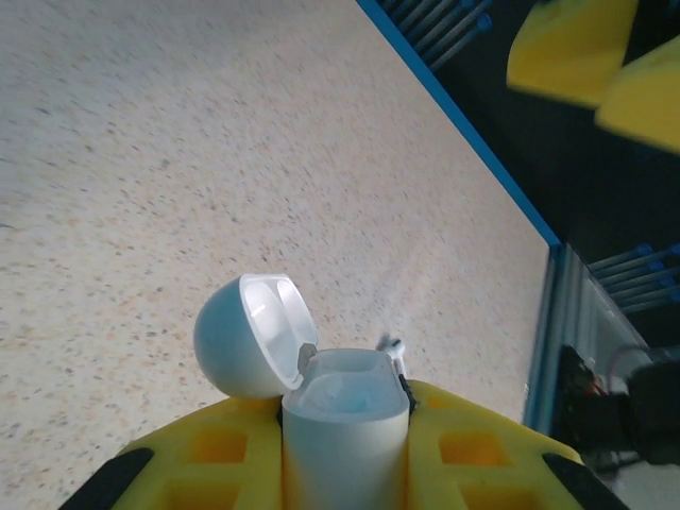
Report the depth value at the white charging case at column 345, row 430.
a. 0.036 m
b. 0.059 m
b

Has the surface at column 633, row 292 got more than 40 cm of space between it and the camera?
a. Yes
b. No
a

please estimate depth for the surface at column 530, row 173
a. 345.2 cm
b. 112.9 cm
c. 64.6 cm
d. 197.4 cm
c

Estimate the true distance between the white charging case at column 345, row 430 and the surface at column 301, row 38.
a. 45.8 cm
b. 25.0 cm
a

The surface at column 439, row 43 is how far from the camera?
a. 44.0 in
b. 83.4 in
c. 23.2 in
c

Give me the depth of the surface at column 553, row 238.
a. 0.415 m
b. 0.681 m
b

